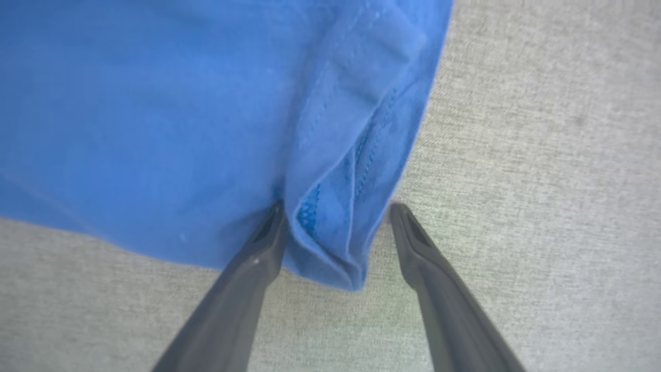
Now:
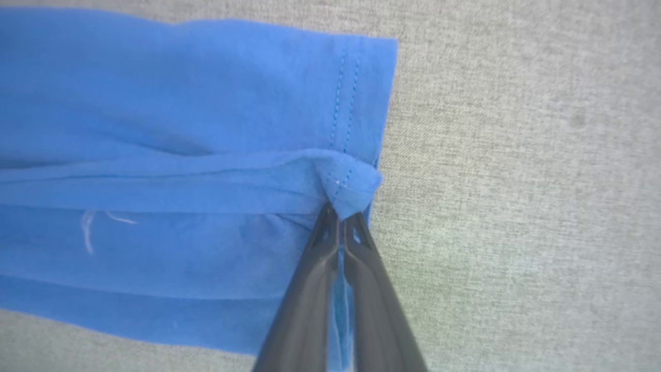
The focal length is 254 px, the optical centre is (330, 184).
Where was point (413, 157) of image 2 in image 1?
[480, 163]
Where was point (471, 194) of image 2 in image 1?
[529, 201]
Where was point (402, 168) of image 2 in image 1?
[467, 174]
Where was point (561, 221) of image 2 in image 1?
[602, 227]
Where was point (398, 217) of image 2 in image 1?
[458, 223]
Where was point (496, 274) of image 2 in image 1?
[540, 276]
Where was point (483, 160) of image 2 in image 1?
[545, 168]
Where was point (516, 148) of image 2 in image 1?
[576, 156]
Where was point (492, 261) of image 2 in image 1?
[539, 265]
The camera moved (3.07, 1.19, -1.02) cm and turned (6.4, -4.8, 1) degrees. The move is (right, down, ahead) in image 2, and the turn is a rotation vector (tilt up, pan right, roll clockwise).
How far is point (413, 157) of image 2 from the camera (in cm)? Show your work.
Same point in image 1: (480, 163)
Lens distortion: small
Corrected for the turn = (480, 163) rotated by (-6.4, 4.8, -1) degrees = (509, 188)
Parallax in x = 509 - 413 = 96 px
Pixels from centre = 509 - 330 = 179 px
Depth = (focal length * move right - pixels from centre * move ahead) / parallax = (254 * 3.07 - 179 * (-1.02)) / 96 = (779.78 - (-182.58)) / 96 = 962.36 / 96 = 10.0 cm
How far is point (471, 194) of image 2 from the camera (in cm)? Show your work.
Same point in image 1: (529, 201)
Lens distortion: small
Corrected for the turn = (529, 201) rotated by (-6.4, 4.8, -1) degrees = (570, 228)
Parallax in x = 570 - 471 = 99 px
Pixels from centre = 570 - 330 = 240 px
Depth = (focal length * move right - pixels from centre * move ahead) / parallax = (254 * 3.07 - 240 * (-1.02)) / 99 = (779.78 - (-244.8)) / 99 = 1024.58 / 99 = 10.3 cm
